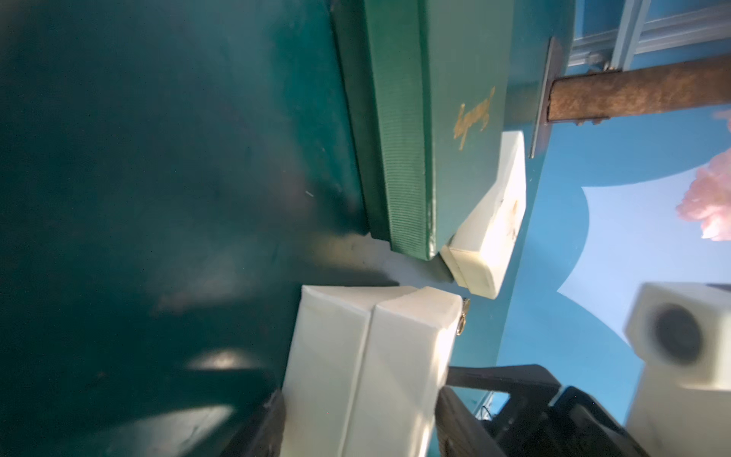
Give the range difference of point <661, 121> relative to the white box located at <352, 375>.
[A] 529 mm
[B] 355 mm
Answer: [B] 355 mm
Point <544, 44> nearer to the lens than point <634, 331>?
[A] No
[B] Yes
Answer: [A] No
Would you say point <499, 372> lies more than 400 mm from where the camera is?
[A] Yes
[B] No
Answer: [B] No
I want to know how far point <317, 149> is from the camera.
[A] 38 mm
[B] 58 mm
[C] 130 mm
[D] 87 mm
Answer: [D] 87 mm
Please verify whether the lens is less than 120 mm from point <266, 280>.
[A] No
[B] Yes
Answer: [B] Yes
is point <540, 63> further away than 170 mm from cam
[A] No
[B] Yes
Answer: [B] Yes
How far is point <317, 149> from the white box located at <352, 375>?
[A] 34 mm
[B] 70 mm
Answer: [B] 70 mm
